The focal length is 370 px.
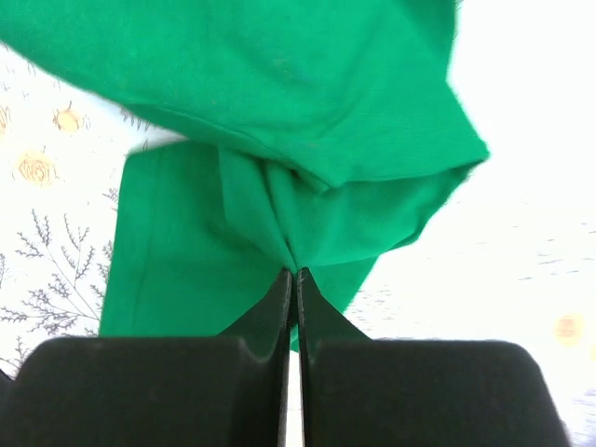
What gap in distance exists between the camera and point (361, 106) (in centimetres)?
20.8

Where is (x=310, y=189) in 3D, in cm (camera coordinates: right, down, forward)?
(0.7, -2.0, 19.6)

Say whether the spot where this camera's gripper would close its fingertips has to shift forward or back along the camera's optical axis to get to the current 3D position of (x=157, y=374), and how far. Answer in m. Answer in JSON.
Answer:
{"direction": "back", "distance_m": 0.117}

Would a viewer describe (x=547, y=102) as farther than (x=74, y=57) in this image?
Yes

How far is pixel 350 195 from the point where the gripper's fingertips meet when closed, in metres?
0.078

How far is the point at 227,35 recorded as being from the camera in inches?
8.11

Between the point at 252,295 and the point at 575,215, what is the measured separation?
0.248 meters

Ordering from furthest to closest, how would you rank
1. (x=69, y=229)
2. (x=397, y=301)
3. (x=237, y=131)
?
(x=397, y=301), (x=69, y=229), (x=237, y=131)

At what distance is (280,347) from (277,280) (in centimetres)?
5.5

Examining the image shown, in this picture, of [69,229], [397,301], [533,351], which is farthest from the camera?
[533,351]

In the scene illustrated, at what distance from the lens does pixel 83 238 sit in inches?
9.38

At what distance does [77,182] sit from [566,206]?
1.128ft

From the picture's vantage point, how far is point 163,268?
232 mm

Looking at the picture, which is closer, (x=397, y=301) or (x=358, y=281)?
(x=358, y=281)

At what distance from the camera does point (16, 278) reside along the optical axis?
0.239 m

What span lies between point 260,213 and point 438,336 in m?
0.189

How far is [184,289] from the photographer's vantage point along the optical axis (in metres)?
0.232

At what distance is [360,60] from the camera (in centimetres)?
21.3

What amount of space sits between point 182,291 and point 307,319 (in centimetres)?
16.2

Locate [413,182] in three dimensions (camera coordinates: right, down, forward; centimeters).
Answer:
(6.9, -2.7, 22.1)

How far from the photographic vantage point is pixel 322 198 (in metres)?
0.196

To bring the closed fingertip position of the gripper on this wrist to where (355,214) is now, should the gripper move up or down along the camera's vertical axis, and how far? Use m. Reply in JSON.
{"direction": "up", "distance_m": 0.027}

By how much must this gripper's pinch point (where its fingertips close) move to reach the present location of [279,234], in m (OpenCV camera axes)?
(-0.007, -0.016, 0.019)

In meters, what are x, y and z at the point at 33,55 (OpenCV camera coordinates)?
(-0.148, -0.096, 0.202)

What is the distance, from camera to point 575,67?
250 millimetres

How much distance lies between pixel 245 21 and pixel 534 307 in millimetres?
293
